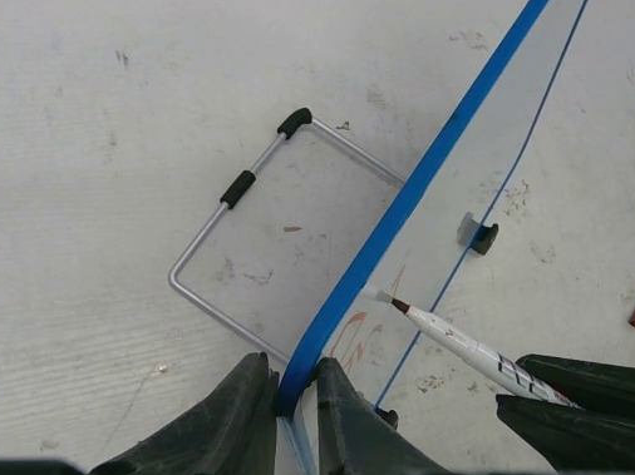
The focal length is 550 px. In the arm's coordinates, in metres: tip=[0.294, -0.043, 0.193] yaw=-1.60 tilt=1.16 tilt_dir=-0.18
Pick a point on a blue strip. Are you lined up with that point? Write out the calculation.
Blue strip: at (353, 280)
Going straight down, the gripper lands at: (293, 368)
Offset right in the image ≈ 0.008 m
Offset up in the image ≈ 0.020 m
Image right, in the arm's axes = (cos(yaw), sin(yaw)) = (cos(-1.60), sin(-1.60)) = (-0.029, -1.000)
Image up, in the arm's axes = (-sin(yaw), cos(yaw)) = (1.000, -0.029)
Move = offset right × image right + offset up × image up = 0.008 × (-0.029, -1.000) + 0.020 × (1.000, -0.029) = (0.020, -0.009) m
Target = tip + move = (0.294, -0.043) + (0.020, -0.009) = (0.314, -0.052) m
Length of the move = √(0.020² + (-0.009)²) = 0.022 m
Lined up (within 0.02 m)? 0.022 ≥ 0.02, so no
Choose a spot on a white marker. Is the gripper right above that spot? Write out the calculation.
White marker: at (476, 352)
Going straight down, the gripper lands at: (293, 368)
Offset right in the image ≈ 0.078 m
Offset up in the image ≈ 0.013 m
Image right, in the arm's axes = (cos(yaw), sin(yaw)) = (cos(-1.60), sin(-1.60)) = (-0.029, -1.000)
Image up, in the arm's axes = (-sin(yaw), cos(yaw)) = (1.000, -0.029)
Move = offset right × image right + offset up × image up = 0.078 × (-0.029, -1.000) + 0.013 × (1.000, -0.029) = (0.011, -0.078) m
Target = tip + move = (0.294, -0.043) + (0.011, -0.078) = (0.305, -0.121) m
Length of the move = √(0.011² + (-0.078)²) = 0.079 m
Lined up (within 0.02 m)? 0.079 ≥ 0.02, so no
